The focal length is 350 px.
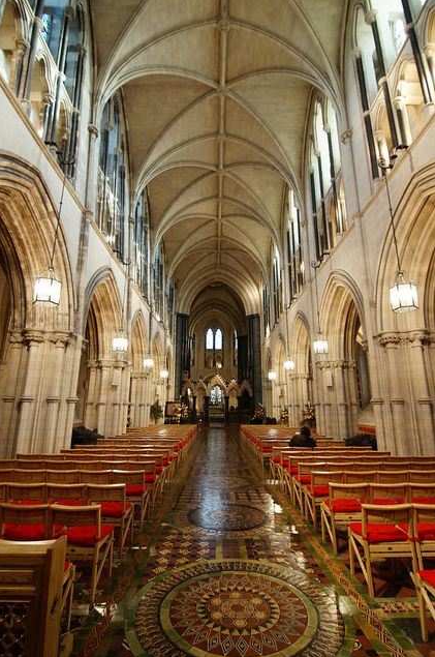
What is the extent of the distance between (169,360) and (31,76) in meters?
23.3

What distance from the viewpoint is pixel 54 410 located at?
27.5ft

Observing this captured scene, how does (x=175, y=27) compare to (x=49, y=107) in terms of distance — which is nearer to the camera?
(x=49, y=107)

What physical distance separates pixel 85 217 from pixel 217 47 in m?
8.90

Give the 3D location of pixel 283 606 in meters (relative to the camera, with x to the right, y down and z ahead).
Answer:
(0.58, 2.43, 3.06)

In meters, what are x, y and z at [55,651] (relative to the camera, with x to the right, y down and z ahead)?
(-0.91, 1.80, 1.96)

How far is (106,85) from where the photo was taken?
38.3ft

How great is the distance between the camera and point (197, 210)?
23.9 m

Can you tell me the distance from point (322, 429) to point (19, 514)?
12.1m

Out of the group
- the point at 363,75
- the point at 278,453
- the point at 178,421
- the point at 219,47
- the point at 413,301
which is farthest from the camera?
the point at 178,421

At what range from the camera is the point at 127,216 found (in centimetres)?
1602

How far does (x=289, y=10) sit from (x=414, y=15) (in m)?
5.34

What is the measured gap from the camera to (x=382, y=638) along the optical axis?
2.66 metres

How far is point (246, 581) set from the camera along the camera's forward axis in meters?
3.47

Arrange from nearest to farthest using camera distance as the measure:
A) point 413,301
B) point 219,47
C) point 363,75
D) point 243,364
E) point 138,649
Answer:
point 138,649 < point 413,301 < point 363,75 < point 219,47 < point 243,364

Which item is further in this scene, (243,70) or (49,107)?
(243,70)

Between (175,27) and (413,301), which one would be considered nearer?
(413,301)

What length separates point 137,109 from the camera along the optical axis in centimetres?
1539

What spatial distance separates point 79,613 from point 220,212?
24198mm

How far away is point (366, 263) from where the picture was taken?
983cm

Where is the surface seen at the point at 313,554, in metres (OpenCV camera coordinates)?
(1.15, 2.70, 4.19)

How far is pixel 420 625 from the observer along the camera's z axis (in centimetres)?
279

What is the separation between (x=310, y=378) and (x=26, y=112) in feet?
56.2
